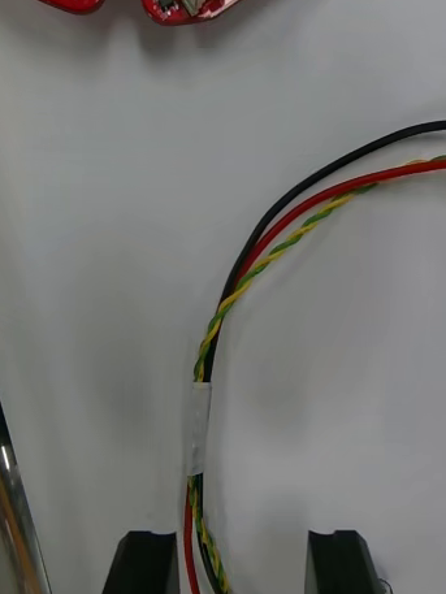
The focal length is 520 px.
- Need depth of the spot at pixel (289,566) from the camera. [cm]
- Approx. 13.3 centimeters
- What is the depth value of the spot at pixel (99,183)? [cm]
- Approx. 11.4 centimeters
- how far away is the spot at pixel (99,183) from the spot at pixel (263,429)
[cm]
- Approx. 6.9 centimeters
- Could you check if the spot at pixel (252,287) is closer to the camera than 20 centimeters? Write 1 for yes and 0 for no.
- 1
- I'd like to know the distance between the spot at pixel (289,566) and the spot at pixel (194,475). [cm]
- Approx. 3.7 centimeters
- How far is the spot at pixel (194,475) from me, looking through this camera? [cm]
- Approx. 12.8 centimeters
- Distance from camera to the spot at pixel (263,429): does it exceed 6 centimeters? Write 1 for yes and 0 for no.
- 1
